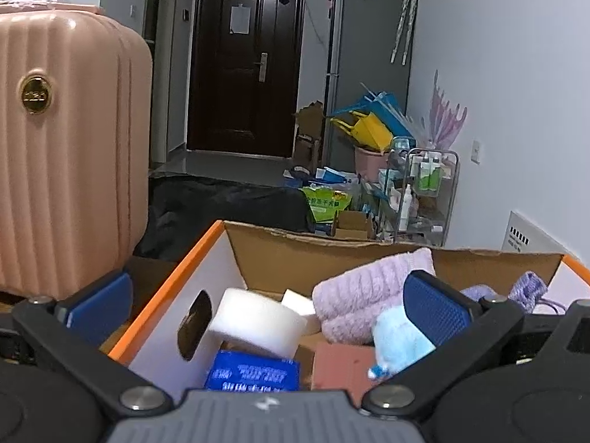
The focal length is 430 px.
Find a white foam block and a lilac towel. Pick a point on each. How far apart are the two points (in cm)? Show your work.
White foam block: pixel (257, 318), depth ≈ 24.7 cm
Lilac towel: pixel (365, 292), depth ≈ 27.3 cm
Difference across the image ≈ 7.2 cm
Depth difference = 27.3 - 24.7 = 2.6 cm
Total distance = √(difference across the image² + depth difference²) = √(7.2² + 2.6²) = 7.7 cm
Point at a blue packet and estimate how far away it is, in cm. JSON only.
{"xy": [250, 373], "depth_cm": 23.0}
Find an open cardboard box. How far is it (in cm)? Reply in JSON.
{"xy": [180, 291], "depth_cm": 25.1}
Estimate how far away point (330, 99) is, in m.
2.804
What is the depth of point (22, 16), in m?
0.249
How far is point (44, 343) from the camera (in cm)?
7.2
